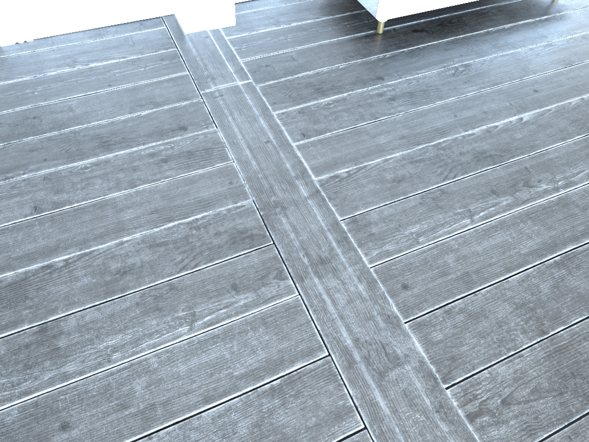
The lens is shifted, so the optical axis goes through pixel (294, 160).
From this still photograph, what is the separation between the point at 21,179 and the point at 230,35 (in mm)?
1010

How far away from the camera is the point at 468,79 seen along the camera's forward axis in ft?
6.57

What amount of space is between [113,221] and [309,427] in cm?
77

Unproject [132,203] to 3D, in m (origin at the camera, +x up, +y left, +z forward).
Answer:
(-0.13, 0.48, 1.50)

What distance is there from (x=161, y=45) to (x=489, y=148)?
133 cm

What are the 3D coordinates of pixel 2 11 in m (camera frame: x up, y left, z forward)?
(0.57, 1.12, 1.94)

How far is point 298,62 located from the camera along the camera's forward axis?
2034 millimetres

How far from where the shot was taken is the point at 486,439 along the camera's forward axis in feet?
3.58

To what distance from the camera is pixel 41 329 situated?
1.22 metres

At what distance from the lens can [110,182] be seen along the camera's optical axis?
1.55m

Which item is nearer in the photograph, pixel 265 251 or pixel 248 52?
pixel 265 251

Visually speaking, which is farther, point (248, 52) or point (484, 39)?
point (484, 39)

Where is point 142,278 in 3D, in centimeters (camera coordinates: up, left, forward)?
(-31, 40, 133)

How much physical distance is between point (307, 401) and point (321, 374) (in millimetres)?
67

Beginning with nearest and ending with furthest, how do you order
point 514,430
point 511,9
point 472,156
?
point 514,430 → point 472,156 → point 511,9

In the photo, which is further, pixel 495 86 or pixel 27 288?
pixel 495 86

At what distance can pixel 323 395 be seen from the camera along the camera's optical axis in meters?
1.14

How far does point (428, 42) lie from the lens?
2174 millimetres

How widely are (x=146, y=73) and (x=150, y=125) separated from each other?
11.9 inches

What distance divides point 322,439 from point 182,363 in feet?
1.18

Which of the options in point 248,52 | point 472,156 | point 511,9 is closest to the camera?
point 472,156

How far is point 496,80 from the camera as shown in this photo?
2002 mm

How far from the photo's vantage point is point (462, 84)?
1975 millimetres
